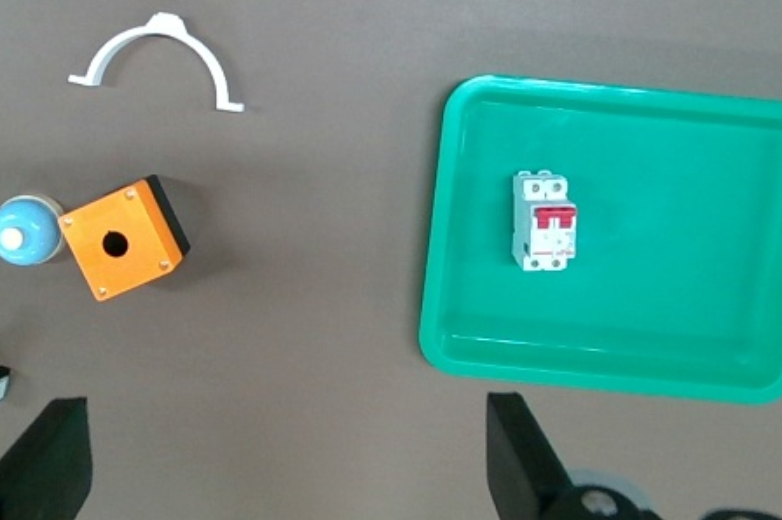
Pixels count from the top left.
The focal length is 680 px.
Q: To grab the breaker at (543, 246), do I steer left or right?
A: Right.
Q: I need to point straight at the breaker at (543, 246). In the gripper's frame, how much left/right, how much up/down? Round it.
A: 18 cm right / 5 cm down.
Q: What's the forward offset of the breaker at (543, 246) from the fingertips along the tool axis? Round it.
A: ~37 cm.
